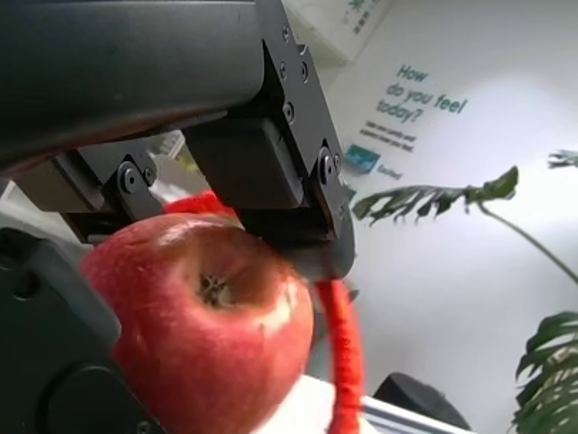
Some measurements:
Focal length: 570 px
what depth is the apple at pixel (201, 331) at
(Unit: m)

0.12 metres.

I'd like the distance from the camera to pixel (434, 406). (Unit: m)

2.32 metres.

i need the depth for pixel (447, 280)
(Unit: m)

3.02 metres.

